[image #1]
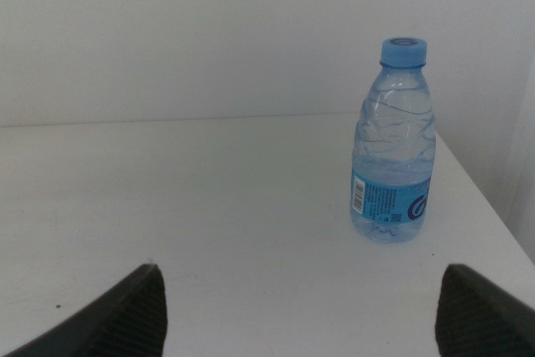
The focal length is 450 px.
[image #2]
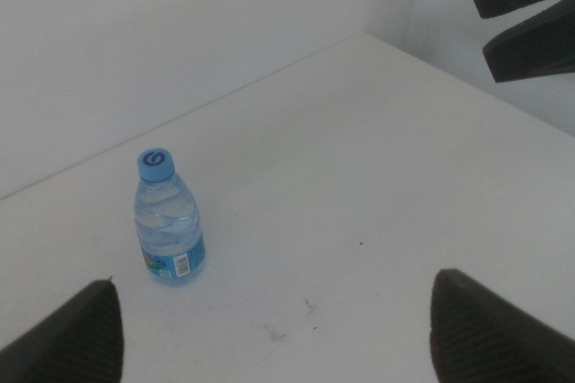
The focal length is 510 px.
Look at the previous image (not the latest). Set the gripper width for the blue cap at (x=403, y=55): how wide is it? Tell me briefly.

Best guess: 3.0 cm.

